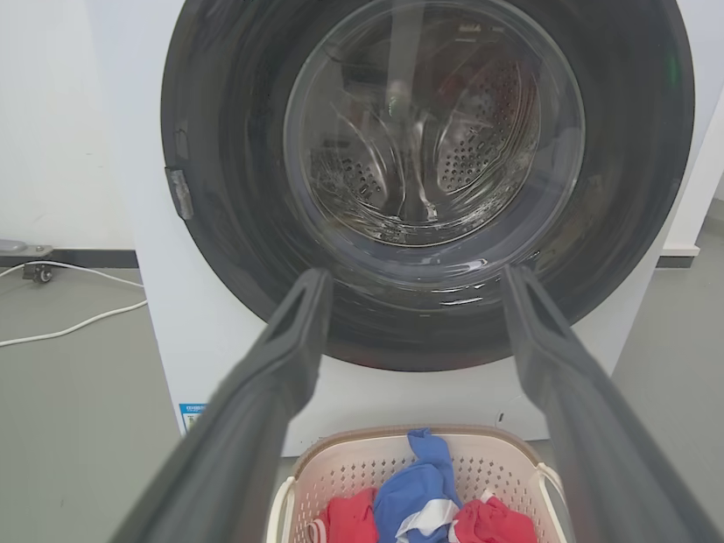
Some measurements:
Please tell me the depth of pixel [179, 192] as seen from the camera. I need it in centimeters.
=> 40.9 cm
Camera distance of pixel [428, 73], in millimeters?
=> 412 mm
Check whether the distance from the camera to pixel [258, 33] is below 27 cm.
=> No
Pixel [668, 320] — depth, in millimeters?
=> 975 mm
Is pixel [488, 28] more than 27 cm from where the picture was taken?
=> Yes
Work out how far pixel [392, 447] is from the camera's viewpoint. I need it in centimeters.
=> 55.5 cm
